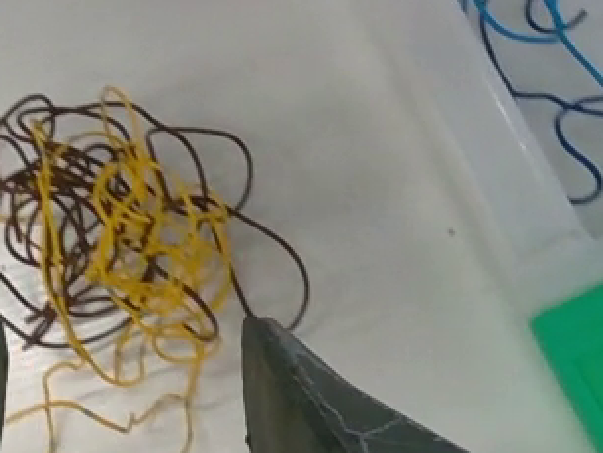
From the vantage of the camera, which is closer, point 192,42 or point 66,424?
point 66,424

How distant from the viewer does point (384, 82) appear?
317mm

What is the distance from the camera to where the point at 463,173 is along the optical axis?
27.6 cm

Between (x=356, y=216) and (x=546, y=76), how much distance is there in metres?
0.079

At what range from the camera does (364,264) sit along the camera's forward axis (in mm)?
300

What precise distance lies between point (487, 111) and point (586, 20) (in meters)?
0.072

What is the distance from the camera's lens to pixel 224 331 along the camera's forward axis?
293mm

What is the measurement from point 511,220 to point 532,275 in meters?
0.017

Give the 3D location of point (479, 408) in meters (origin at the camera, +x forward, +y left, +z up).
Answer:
(0.290, -0.055, -0.059)

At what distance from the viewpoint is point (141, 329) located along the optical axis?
0.925 ft

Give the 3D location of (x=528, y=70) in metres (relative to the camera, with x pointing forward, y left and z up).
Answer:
(0.312, -0.075, 0.053)

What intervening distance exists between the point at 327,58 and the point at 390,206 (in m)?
0.059

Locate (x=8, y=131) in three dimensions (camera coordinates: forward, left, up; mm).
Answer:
(309, 110, 36)

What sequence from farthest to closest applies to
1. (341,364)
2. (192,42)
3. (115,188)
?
(192,42), (341,364), (115,188)

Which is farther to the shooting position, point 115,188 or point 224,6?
point 224,6

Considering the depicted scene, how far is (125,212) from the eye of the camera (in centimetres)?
26.0

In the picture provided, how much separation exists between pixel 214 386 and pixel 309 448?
0.652 ft

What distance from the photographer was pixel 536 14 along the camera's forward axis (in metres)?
0.317

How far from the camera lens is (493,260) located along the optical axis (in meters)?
0.302

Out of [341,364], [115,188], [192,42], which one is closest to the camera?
[115,188]

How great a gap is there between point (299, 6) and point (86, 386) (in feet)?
0.521

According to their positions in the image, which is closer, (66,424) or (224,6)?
(66,424)

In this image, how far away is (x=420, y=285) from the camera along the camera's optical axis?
0.299m
